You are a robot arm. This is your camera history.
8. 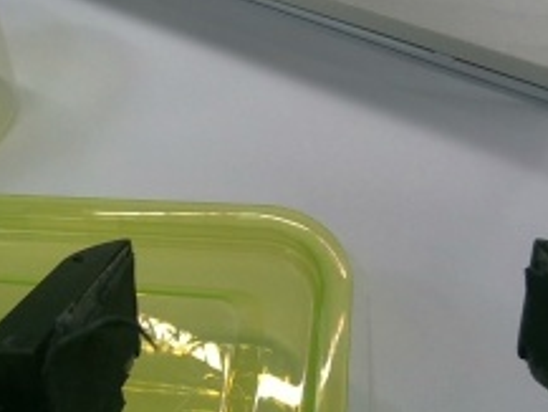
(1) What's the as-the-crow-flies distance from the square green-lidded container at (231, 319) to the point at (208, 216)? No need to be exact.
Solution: 4 centimetres
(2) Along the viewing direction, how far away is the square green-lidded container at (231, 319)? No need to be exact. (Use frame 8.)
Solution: 18 centimetres
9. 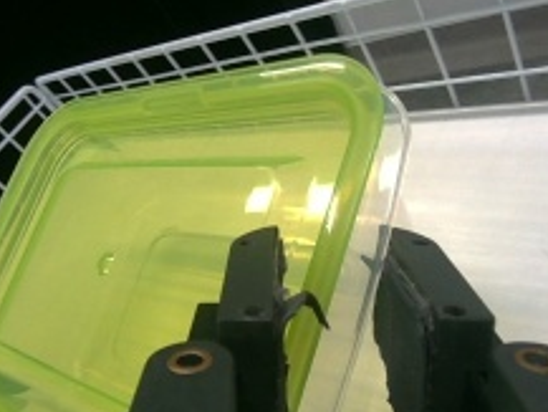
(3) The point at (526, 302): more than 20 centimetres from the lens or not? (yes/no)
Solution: no
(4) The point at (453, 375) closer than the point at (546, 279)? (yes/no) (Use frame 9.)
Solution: yes
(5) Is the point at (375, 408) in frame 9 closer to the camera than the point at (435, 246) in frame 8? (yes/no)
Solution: yes
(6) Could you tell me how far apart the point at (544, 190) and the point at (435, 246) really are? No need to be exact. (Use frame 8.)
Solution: 5 centimetres
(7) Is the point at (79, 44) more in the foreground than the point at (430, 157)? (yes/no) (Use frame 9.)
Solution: no
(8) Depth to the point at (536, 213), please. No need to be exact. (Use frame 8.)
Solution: 20 centimetres
